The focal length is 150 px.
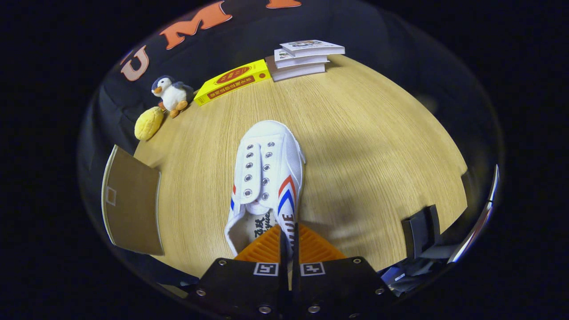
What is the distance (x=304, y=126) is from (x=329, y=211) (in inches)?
6.29

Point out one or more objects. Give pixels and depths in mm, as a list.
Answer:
- shoe [266,178]: 156 mm
- tabletop [369,147]: 195 mm

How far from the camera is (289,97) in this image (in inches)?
11.23

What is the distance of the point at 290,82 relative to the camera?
31.2 centimetres

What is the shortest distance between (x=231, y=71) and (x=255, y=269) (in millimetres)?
609

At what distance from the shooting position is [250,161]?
16.5cm

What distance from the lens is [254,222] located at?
0.152 metres

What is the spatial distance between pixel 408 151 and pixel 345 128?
116mm

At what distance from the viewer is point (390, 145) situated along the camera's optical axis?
0.188 m

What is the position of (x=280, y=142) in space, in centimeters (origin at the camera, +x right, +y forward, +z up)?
(-1.1, 17.3, 3.2)

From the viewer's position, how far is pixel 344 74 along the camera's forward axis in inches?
11.53

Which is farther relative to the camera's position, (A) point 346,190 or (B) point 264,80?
(B) point 264,80

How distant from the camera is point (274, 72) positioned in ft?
0.980

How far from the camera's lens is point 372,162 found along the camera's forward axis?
183 millimetres

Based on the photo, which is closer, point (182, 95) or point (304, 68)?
point (304, 68)

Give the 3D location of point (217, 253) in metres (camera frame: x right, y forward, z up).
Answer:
(-0.113, 0.166, -0.157)

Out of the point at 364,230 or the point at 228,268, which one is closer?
the point at 228,268

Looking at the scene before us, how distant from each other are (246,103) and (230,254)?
1.151 feet
